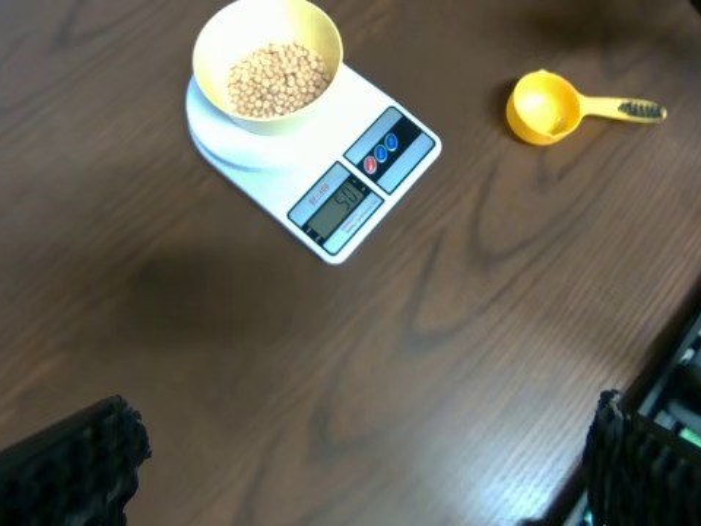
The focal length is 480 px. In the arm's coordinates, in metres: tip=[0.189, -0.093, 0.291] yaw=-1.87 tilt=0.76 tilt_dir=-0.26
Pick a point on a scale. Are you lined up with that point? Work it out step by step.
Scale: at (329, 174)
Going straight down, the gripper lands at: (377, 415)
Offset right in the image ≈ -0.043 m
Offset up in the image ≈ 0.199 m
Image right, in the arm's axes = (cos(yaw), sin(yaw)) = (cos(-1.87), sin(-1.87)) = (-0.295, -0.956)
Image up, in the arm's axes = (-sin(yaw), cos(yaw)) = (0.956, -0.295)
Move = offset right × image right + offset up × image up = -0.043 × (-0.295, -0.956) + 0.199 × (0.956, -0.295) = (0.203, -0.018) m
New position = tip + move = (0.189, -0.093) + (0.203, -0.018) = (0.392, -0.111) m
Distance to move = √(0.203² + (-0.018)²) = 0.204 m
Lined up (within 0.02 m)? 0.204 ≥ 0.02, so no
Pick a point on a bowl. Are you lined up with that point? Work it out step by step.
Bowl: at (265, 28)
Going straight down, the gripper lands at: (377, 415)
Offset right in the image ≈ -0.098 m
Offset up in the image ≈ 0.315 m
Image right, in the arm's axes = (cos(yaw), sin(yaw)) = (cos(-1.87), sin(-1.87)) = (-0.295, -0.956)
Image up, in the arm's axes = (-sin(yaw), cos(yaw)) = (0.956, -0.295)
Move = offset right × image right + offset up × image up = -0.098 × (-0.295, -0.956) + 0.315 × (0.956, -0.295) = (0.330, 0.001) m
New position = tip + move = (0.189, -0.093) + (0.330, 0.001) = (0.519, -0.092) m
Distance to move = √(0.330² + 0.001²) = 0.330 m
Lined up (within 0.02 m)? 0.330 ≥ 0.02, so no
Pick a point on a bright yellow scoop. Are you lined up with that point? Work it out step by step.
Bright yellow scoop: at (546, 107)
Going straight down, the gripper lands at: (377, 415)
Offset right in the image ≈ 0.155 m
Offset up in the image ≈ 0.272 m
Image right, in the arm's axes = (cos(yaw), sin(yaw)) = (cos(-1.87), sin(-1.87)) = (-0.295, -0.956)
Image up, in the arm's axes = (-sin(yaw), cos(yaw)) = (0.956, -0.295)
Move = offset right × image right + offset up × image up = 0.155 × (-0.295, -0.956) + 0.272 × (0.956, -0.295) = (0.214, -0.228) m
New position = tip + move = (0.189, -0.093) + (0.214, -0.228) = (0.403, -0.321) m
Distance to move = √(0.214² + (-0.228)²) = 0.313 m
Lined up (within 0.02 m)? 0.313 ≥ 0.02, so no
